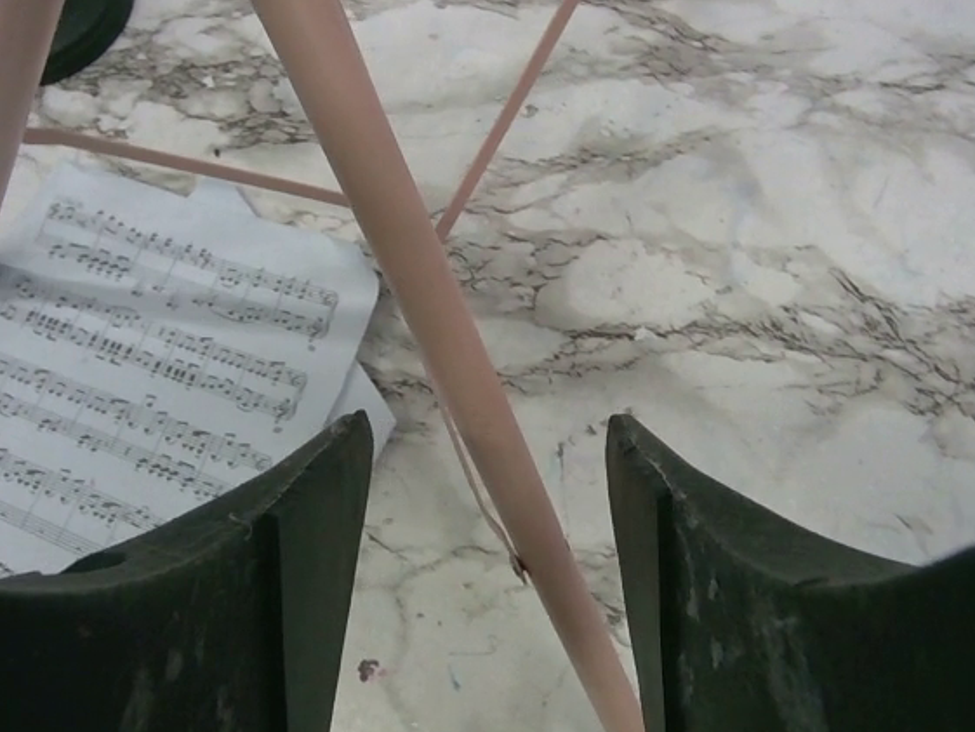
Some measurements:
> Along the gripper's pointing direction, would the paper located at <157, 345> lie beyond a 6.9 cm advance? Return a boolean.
true
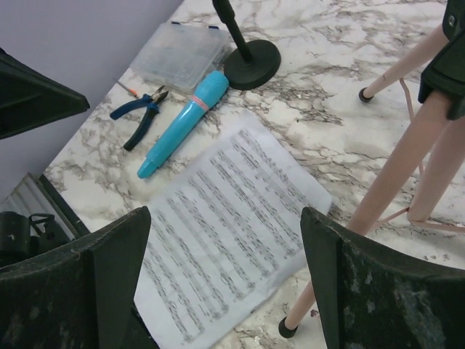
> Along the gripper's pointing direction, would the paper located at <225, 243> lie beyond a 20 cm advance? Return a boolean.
false
